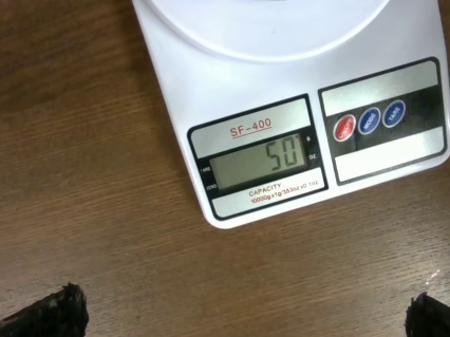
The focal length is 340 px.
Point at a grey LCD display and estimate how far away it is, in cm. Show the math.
Position in the image: (275, 156)
Edges: (214, 174), (303, 149)
Size in pixels = sqrt((303 - 214)^2 + (174 - 149)^2) = 92 px
Actual size ≈ 5.1 cm
Distance = focal length * actual size / size in pixels = 340 * 5.1 / 92 = 18.8 cm
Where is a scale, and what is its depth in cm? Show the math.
Position in the image: (305, 82)
Edges: (170, 117), (443, 37)
Size in pixels = sqrt((443 - 170)^2 + (117 - 37)^2) = 284 px
Actual size ≈ 15.3 cm
Distance = focal length * actual size / size in pixels = 340 * 15.3 / 284 = 18.3 cm
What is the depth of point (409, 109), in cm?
19.1
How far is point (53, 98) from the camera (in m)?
0.197
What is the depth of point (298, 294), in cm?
22.8
